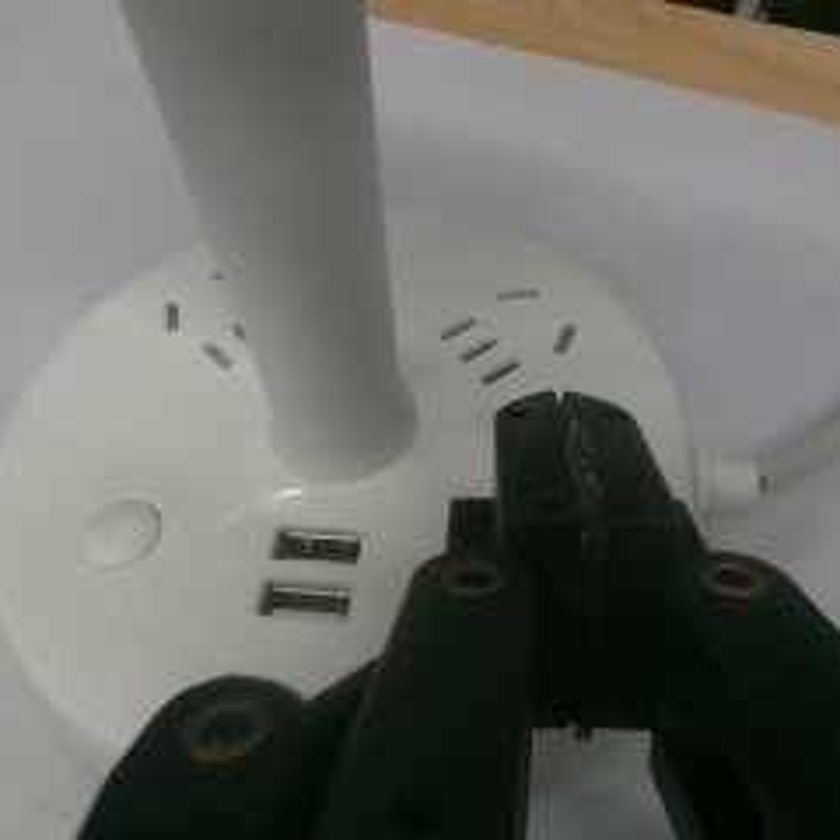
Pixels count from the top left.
Operator: Not the length, the width: how wide is the round button, in meters?
Robot: 0.012
Operator: how far away is the straight stem at (274, 225) from the round button at (120, 530)
Answer in meters.
Robot: 0.060
